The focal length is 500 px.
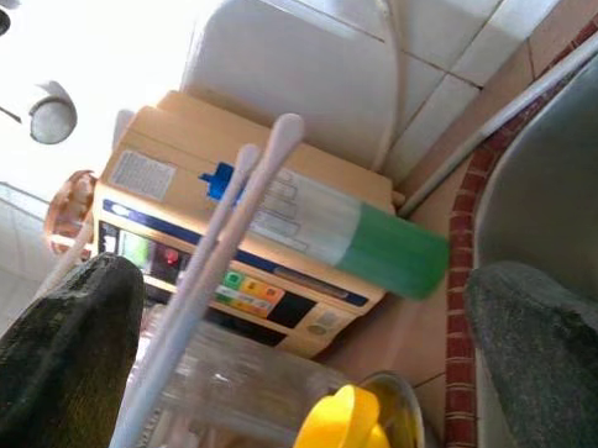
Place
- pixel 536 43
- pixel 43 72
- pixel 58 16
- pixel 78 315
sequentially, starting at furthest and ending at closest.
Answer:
pixel 43 72 > pixel 58 16 > pixel 536 43 > pixel 78 315

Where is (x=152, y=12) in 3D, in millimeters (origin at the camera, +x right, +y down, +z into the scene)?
(-141, -202, 473)

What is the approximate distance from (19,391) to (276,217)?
31.7 cm

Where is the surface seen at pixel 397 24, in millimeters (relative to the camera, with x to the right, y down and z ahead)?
(82, -168, 429)

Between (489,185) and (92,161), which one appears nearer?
(489,185)

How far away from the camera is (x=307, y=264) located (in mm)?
415

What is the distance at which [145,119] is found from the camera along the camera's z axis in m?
0.444

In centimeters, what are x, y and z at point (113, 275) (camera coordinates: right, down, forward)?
(-3.2, 0.9, 8.3)

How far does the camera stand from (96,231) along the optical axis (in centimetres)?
45.2

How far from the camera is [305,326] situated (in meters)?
0.492

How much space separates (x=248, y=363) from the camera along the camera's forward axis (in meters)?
0.431

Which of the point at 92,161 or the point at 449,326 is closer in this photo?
the point at 449,326

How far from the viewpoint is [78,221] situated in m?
0.542

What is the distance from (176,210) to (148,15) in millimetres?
209

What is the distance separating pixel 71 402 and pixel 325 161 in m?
0.453

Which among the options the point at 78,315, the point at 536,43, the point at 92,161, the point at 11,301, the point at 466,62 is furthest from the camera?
the point at 11,301

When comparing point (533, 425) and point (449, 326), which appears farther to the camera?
point (449, 326)

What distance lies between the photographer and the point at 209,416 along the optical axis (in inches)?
17.02

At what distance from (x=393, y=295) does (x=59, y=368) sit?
414 mm

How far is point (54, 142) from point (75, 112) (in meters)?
0.050

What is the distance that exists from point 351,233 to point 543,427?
299 millimetres

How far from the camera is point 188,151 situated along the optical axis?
0.439m

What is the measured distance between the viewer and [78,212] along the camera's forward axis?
1.796 feet
